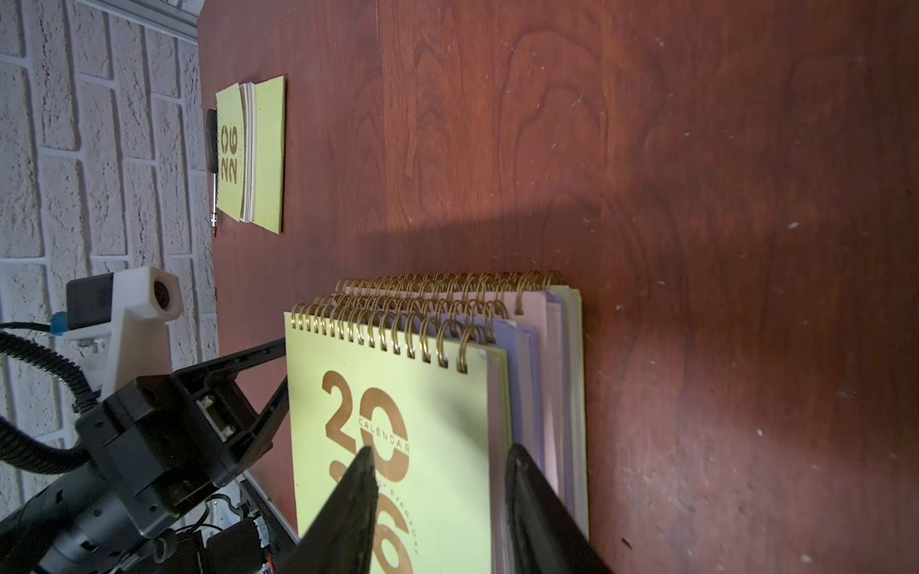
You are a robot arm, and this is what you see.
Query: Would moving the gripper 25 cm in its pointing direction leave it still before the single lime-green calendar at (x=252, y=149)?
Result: yes
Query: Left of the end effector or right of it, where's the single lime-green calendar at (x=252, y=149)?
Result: left
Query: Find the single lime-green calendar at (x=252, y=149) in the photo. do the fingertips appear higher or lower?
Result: lower
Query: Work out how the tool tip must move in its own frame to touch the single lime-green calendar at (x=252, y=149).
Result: 23.3 cm left, then 4.8 cm up, then 34.5 cm forward
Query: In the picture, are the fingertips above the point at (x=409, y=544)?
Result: yes
